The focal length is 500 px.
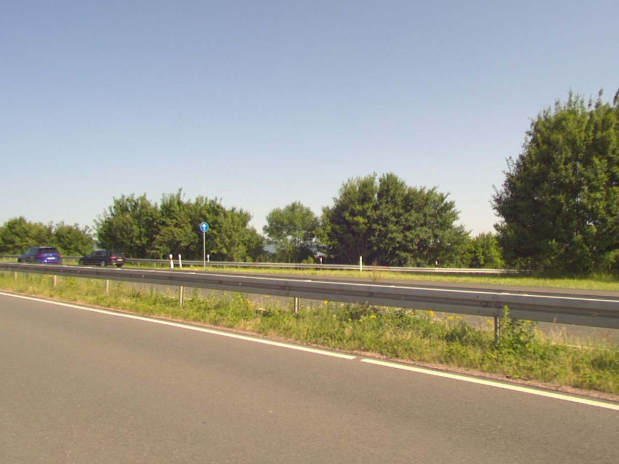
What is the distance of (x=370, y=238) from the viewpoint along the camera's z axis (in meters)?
51.2

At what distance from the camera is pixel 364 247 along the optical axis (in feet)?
151

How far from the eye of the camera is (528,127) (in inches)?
1235

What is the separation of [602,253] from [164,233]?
39.0m

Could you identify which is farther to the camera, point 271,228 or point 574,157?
point 271,228

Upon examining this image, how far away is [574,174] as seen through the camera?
24.4 meters

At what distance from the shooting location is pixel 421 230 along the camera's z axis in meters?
44.5

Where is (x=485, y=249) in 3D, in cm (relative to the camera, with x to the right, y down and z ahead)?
(1774, 173, 4896)

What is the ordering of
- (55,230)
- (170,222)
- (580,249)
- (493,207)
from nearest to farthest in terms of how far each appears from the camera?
(580,249) < (493,207) < (170,222) < (55,230)

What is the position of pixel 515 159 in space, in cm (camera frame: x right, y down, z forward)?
(1326, -455, 3128)

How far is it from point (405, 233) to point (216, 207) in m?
18.9

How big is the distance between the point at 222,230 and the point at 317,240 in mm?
9585

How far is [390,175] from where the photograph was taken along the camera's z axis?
45.0 m

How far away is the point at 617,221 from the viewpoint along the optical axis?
23.2m

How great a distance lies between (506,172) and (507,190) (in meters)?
1.19

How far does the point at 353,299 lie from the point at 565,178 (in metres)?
20.5

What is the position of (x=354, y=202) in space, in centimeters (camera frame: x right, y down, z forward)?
(415, -261, 4471)

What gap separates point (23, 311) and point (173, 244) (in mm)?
40197

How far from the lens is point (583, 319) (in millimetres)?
5654

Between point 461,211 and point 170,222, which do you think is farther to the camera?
point 170,222

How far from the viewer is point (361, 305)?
825 cm

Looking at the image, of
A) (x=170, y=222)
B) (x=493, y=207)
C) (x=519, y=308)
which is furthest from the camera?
(x=170, y=222)

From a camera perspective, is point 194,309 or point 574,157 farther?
point 574,157
